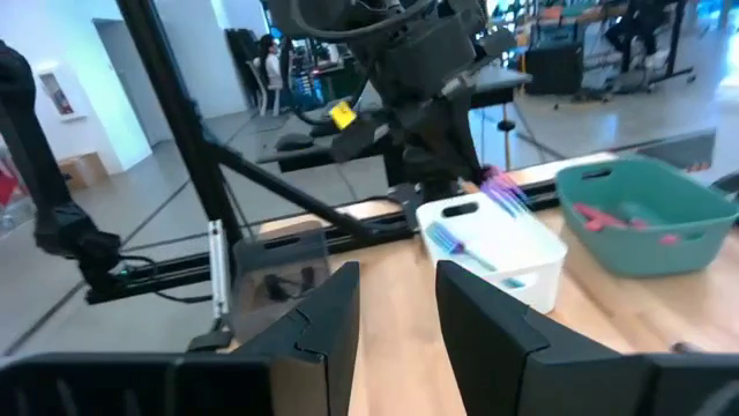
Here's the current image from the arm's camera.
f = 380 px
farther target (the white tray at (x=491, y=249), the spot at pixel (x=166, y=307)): spot at pixel (x=166, y=307)
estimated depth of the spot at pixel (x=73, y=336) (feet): 7
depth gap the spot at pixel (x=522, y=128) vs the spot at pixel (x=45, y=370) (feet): 12
